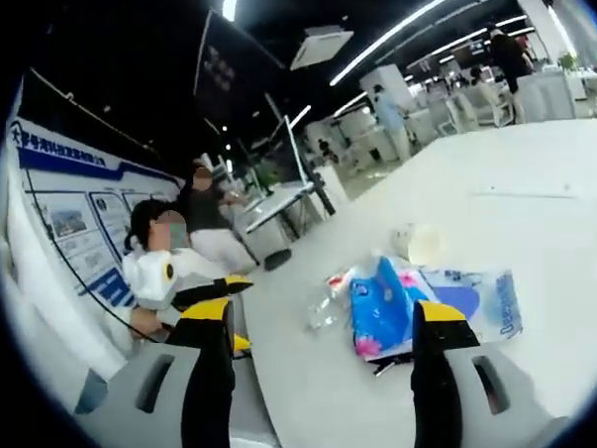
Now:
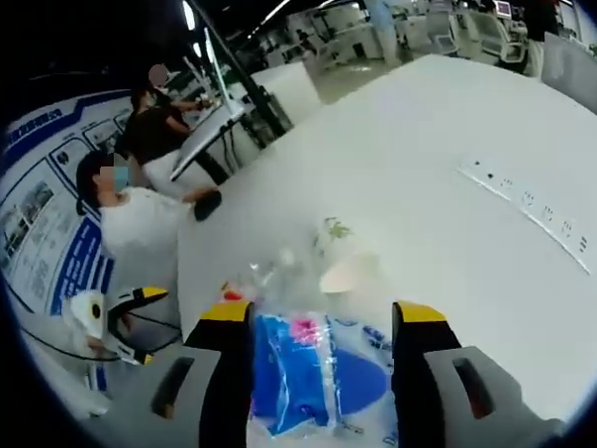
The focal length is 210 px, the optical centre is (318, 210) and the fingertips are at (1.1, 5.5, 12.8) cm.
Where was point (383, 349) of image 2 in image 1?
[464, 277]
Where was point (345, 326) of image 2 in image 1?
[432, 274]
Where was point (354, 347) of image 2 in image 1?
[444, 283]
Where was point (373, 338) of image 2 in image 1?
[454, 275]
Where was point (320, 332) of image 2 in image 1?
[418, 278]
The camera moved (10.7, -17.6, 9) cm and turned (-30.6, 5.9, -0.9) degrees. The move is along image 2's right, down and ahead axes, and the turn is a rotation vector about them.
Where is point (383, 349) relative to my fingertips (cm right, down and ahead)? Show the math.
Match in image 1: (464, 277)
Lens distortion: large, but it has little effect on this depth
Without the rotation = (464, 277) rotated by (30.6, -5.9, 0.9) degrees = (431, 163)
Shift in y = 163 - 349 = -186 px
Pixels from centre = 163 - 210 = -47 px
Depth = (focal length × move down - pixels from centre × move ahead) / shift = (210 × (-17.6) - (-47) × 9) / (-186) = (-3696 - (-423)) / (-186) = -3273 / (-186) = 17.6 cm
Right of the camera ≈ 6.8 cm
Down from the camera ≈ 14.5 cm
From the fingertips = (right, down, depth) - fingertips = (6.8, 14.5, 17.6) - (1.1, 5.5, 12.8) = (5.7, 9.0, 4.8) cm
If I closed now, would that point be between the fingertips? no
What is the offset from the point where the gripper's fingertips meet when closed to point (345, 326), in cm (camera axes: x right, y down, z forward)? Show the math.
Match in image 1: (432, 274)
Lens distortion: large, but it has little effect on this depth
Without the rotation = (432, 274) rotated by (30.6, -5.9, 0.9) degrees = (403, 160)
Shift in y = 160 - 326 = -166 px
Pixels from centre = 160 - 210 = -50 px
Depth = (focal length × move down - pixels from centre × move ahead) / shift = (210 × (-17.6) - (-50) × 9) / (-166) = (-3696 - (-450)) / (-166) = -3246 / (-166) = 19.6 cm
Right of the camera ≈ 2.8 cm
Down from the camera ≈ 12.3 cm
From the fingertips = (right, down, depth) - fingertips = (2.8, 12.3, 19.6) - (1.1, 5.5, 12.8) = (1.7, 6.8, 6.8) cm
If I closed now, would that point be between the fingertips? no
